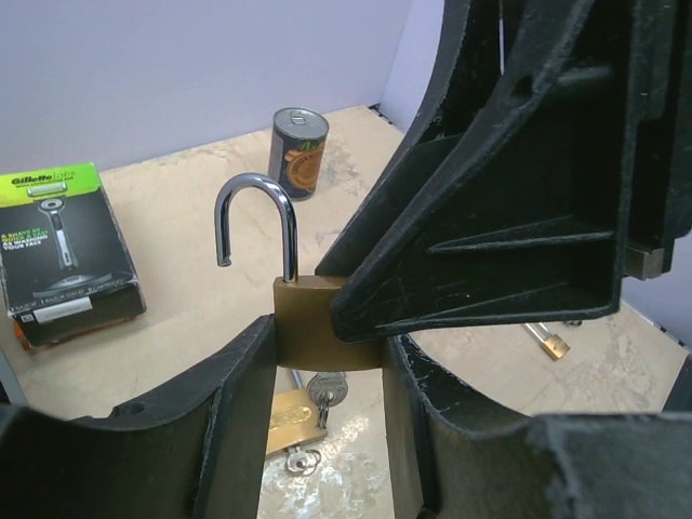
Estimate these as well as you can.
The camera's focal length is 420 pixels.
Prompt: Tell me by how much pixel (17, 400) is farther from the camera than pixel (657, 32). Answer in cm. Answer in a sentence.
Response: I'd say 21.5 cm.

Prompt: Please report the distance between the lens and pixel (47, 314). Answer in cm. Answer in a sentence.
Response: I'd say 34.7 cm.

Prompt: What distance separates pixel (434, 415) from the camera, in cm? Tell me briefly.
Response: Approximately 7.0 cm.

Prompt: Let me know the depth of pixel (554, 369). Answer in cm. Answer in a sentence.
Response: The depth is 52.2 cm.

